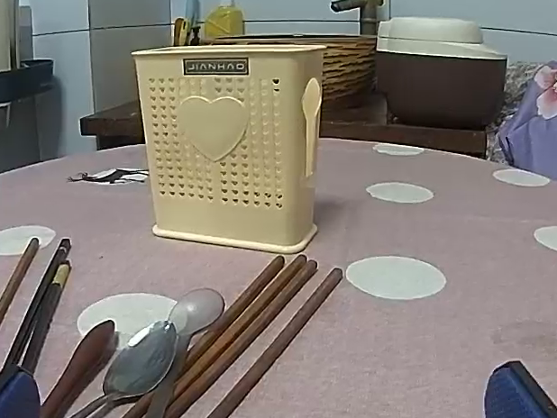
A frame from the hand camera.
**Question:** The cream perforated utensil holder seen at (232, 118) wider than 0.075 m?
(a) Yes
(b) No
**Answer:** (a) Yes

**Question:** The spoon seen at (196, 310) won't move. To reach it, does the cream perforated utensil holder seen at (232, 118) go up or down in the image?
(a) up
(b) down
**Answer:** (b) down

